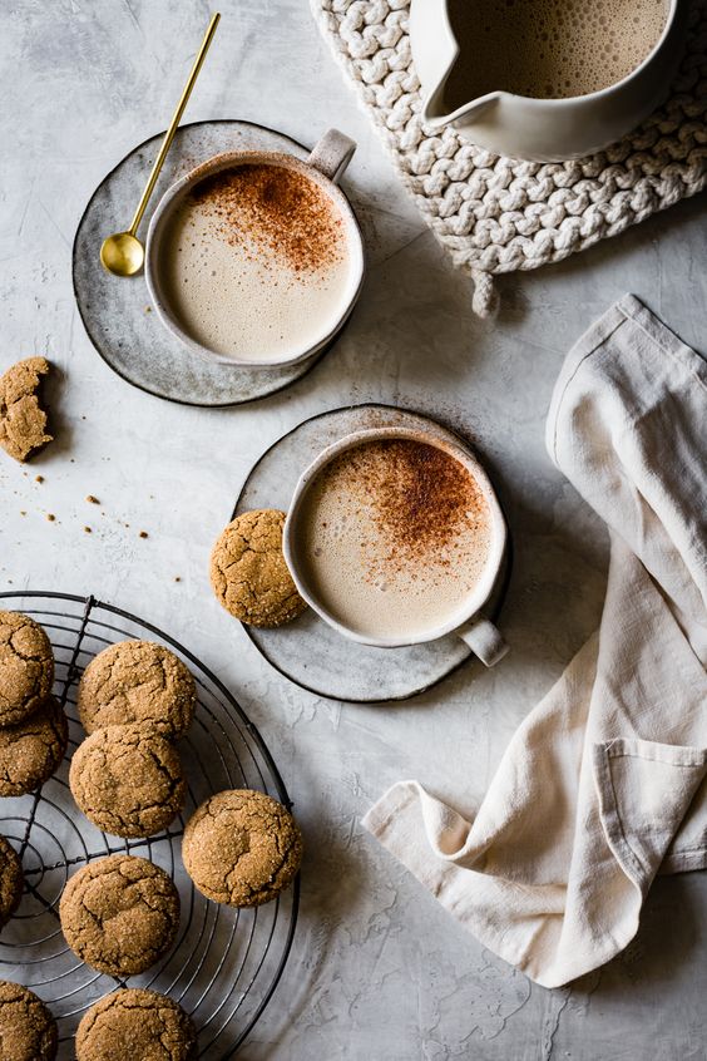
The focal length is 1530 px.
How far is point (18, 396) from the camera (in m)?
0.81
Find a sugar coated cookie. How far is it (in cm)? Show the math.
Location: (119, 914)
Edge pixels: (83, 961), (157, 865)
Size in pixels = sqrt((157 - 83)^2 + (961 - 865)^2) = 121 px
Actual size ≈ 6.1 cm
Distance from the camera = focal length * actual size / size in pixels = 1530 * 6.1 / 121 = 77.1 cm
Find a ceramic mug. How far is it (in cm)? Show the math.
Location: (475, 598)
Edge pixels: (312, 463), (505, 643)
Size in pixels = sqrt((505 - 312)^2 + (643 - 463)^2) = 264 px
Actual size ≈ 12.7 cm
Distance from the camera = focal length * actual size / size in pixels = 1530 * 12.7 / 264 = 73.6 cm
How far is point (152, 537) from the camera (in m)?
0.81
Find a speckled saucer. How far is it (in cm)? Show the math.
Location: (308, 631)
Edge pixels: (311, 420), (374, 701)
Size in pixels = sqrt((374 - 311)^2 + (701 - 420)^2) = 288 px
Actual size ≈ 14.8 cm
Distance from the camera = focal length * actual size / size in pixels = 1530 * 14.8 / 288 = 78.6 cm
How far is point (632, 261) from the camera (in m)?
0.78
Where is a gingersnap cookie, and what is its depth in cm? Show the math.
Location: (241, 848)
Edge pixels: (182, 847), (301, 849)
Size in pixels = sqrt((301 - 182)^2 + (849 - 847)^2) = 119 px
Actual size ≈ 6.0 cm
Distance from the camera = focal length * actual size / size in pixels = 1530 * 6.0 / 119 = 77.1 cm
